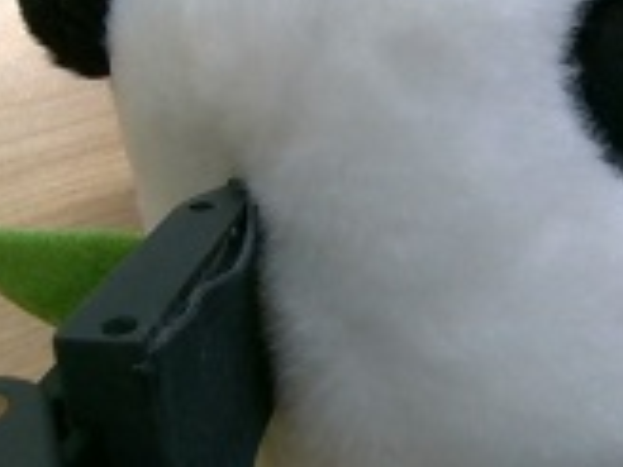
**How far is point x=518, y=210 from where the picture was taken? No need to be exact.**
0.08m

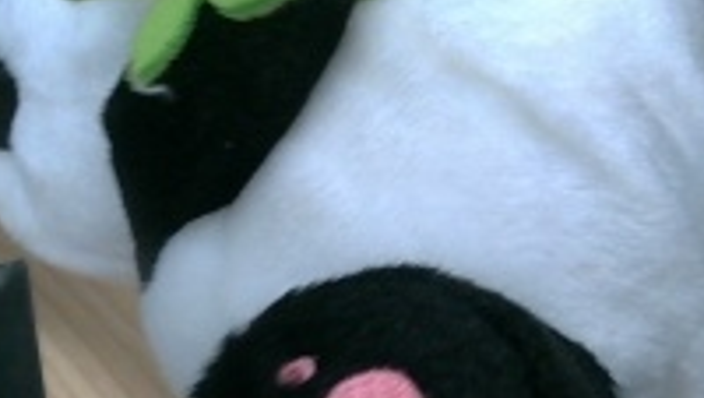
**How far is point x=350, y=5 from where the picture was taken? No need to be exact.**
0.12m

